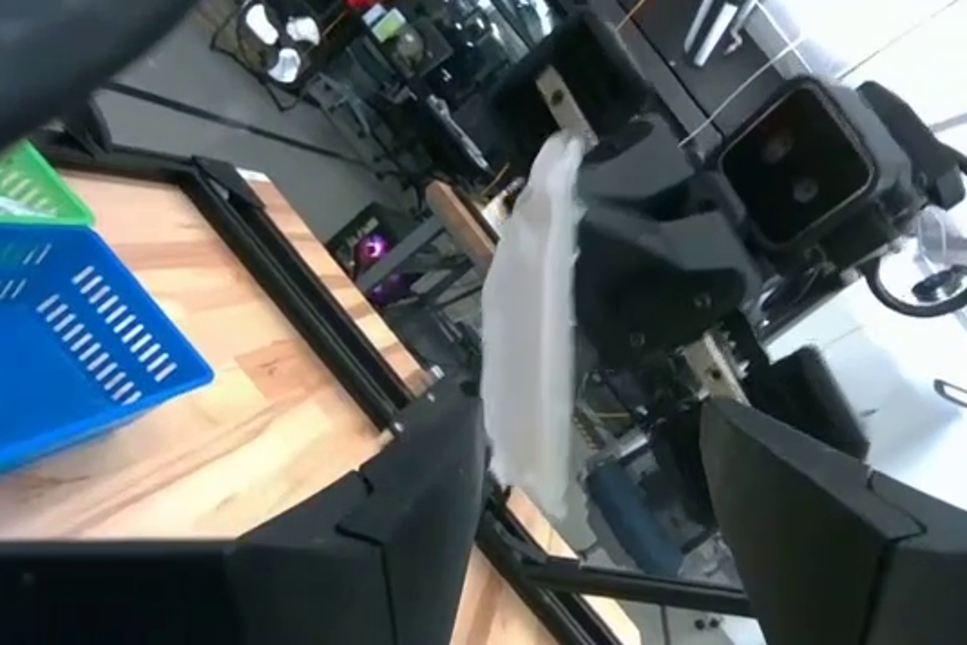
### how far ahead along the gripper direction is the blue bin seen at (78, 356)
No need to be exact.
203 millimetres

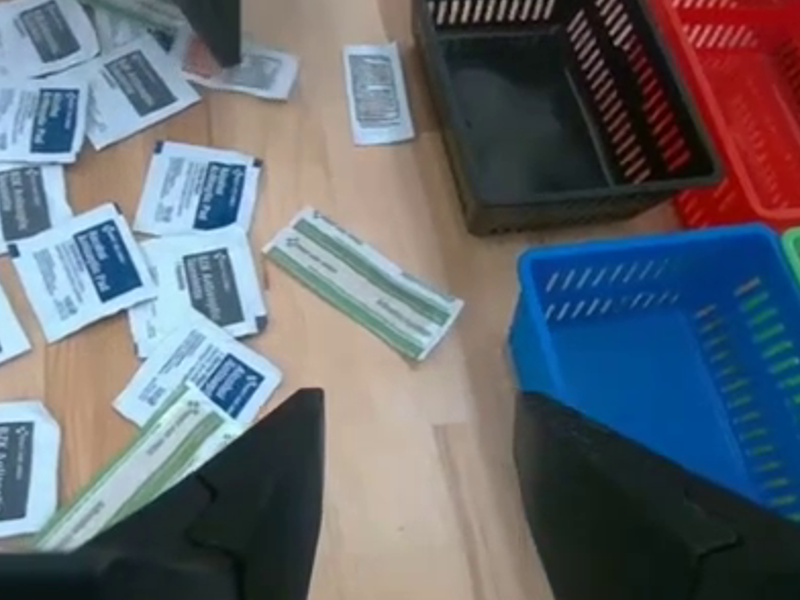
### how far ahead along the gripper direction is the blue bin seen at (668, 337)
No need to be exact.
183 millimetres

